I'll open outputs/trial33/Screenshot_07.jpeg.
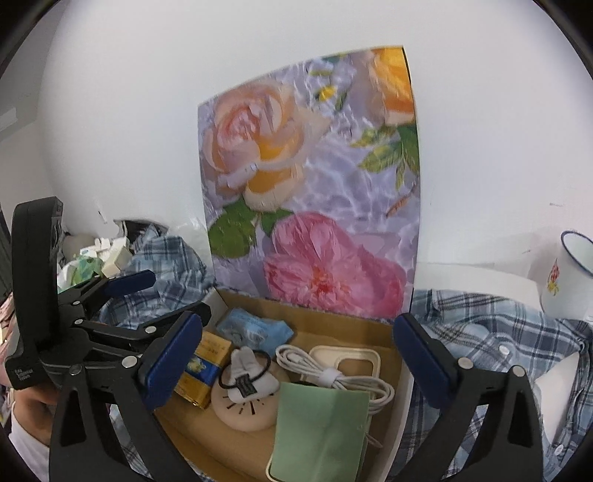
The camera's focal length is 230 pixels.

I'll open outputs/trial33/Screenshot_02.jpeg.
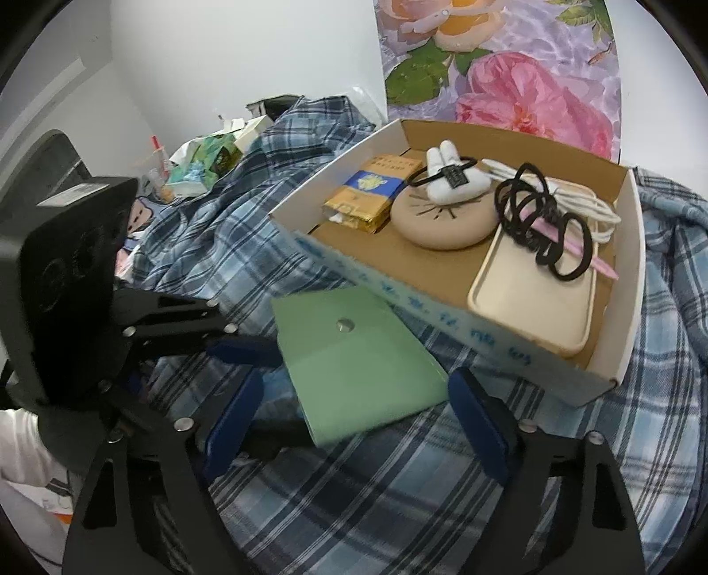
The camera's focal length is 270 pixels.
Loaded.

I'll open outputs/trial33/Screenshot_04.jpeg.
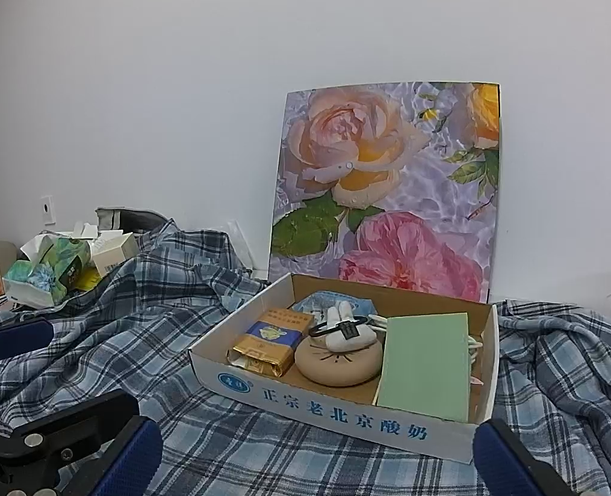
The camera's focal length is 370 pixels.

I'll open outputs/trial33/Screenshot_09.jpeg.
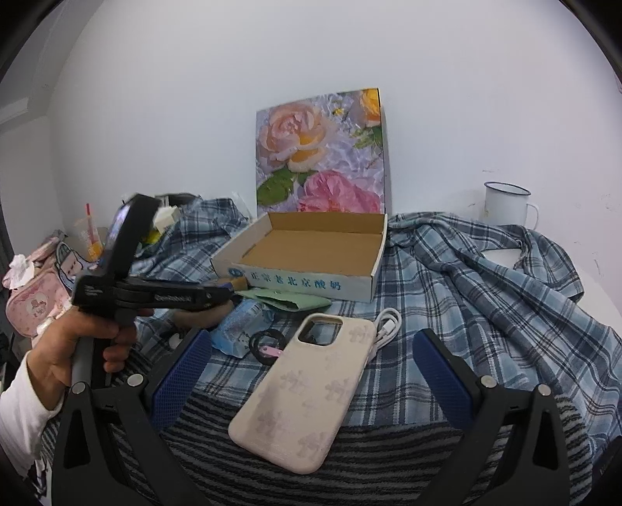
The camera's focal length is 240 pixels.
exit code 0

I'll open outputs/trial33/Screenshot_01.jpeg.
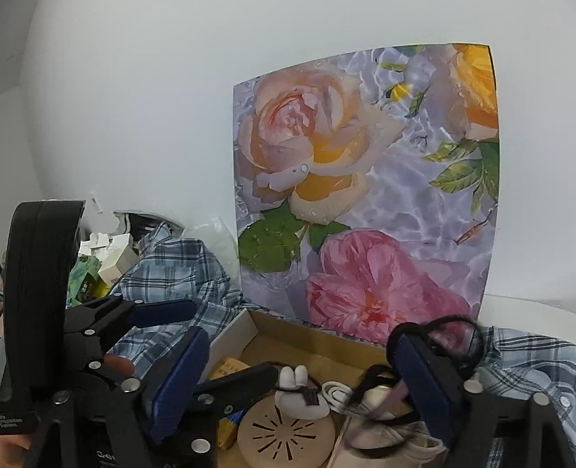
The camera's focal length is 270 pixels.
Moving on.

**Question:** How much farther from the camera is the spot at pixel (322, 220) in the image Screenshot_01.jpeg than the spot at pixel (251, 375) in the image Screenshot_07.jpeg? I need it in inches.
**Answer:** 4.0 inches.

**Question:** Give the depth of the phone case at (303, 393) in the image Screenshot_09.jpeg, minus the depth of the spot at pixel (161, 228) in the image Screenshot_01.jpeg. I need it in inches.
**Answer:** -13.0 inches.

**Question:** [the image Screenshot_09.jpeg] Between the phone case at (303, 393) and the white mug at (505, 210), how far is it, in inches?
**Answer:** 17.5 inches.

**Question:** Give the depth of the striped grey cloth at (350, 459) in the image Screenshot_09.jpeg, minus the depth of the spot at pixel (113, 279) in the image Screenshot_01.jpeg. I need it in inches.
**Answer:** -11.7 inches.

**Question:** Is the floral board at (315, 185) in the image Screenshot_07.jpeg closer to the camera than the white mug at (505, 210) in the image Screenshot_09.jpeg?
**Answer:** Yep.

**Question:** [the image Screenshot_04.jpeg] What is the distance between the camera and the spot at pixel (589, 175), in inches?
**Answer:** 15.4 inches.

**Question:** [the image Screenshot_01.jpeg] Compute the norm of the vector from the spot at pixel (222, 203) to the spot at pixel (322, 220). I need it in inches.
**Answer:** 9.8 inches.

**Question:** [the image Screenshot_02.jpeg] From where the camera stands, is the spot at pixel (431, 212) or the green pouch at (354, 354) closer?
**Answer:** The green pouch at (354, 354).

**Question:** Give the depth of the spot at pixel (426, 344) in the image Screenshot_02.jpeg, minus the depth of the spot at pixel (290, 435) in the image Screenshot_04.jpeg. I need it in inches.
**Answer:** -4.1 inches.

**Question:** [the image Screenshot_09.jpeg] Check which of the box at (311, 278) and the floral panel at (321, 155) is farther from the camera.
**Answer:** The floral panel.

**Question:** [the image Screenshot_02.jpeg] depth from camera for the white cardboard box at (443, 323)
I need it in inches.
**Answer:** 4.9 inches.

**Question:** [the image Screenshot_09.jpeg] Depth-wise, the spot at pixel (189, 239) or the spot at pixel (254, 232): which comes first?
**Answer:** The spot at pixel (254, 232).

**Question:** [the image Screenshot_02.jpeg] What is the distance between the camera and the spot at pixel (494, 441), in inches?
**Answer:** 2.5 inches.

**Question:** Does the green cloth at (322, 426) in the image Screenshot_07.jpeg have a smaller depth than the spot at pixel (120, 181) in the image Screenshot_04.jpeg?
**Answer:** Yep.

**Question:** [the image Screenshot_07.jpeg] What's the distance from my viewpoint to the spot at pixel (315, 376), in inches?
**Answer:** 7.0 inches.

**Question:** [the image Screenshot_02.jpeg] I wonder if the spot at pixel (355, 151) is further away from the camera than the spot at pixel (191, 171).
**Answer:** Nope.

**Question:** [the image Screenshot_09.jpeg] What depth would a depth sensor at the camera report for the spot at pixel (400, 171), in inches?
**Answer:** 19.5 inches.

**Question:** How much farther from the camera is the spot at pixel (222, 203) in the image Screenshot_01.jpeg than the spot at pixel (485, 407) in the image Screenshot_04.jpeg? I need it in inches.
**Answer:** 10.3 inches.

